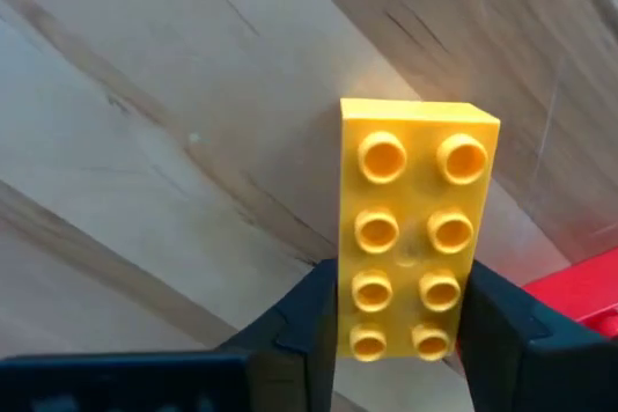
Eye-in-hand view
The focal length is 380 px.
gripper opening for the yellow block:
3 cm
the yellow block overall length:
6 cm
